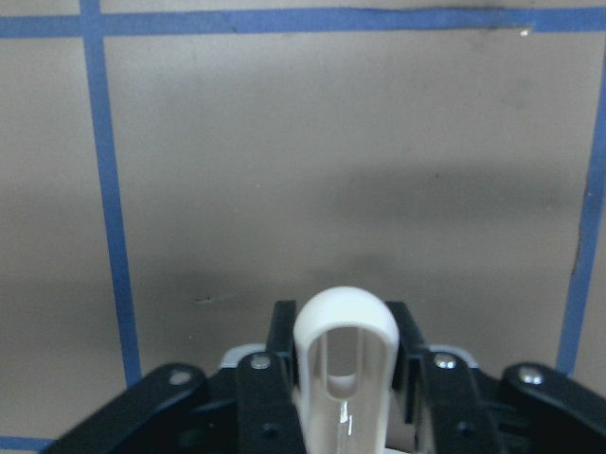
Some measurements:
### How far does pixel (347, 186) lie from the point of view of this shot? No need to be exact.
Around 22 cm.

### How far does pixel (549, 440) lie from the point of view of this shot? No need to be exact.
Around 10 cm.

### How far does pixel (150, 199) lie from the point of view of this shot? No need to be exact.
Around 23 cm.

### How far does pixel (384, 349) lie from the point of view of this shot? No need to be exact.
Around 13 cm.

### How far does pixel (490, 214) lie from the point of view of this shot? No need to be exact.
Around 21 cm.

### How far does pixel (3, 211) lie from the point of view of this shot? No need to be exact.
Around 23 cm.

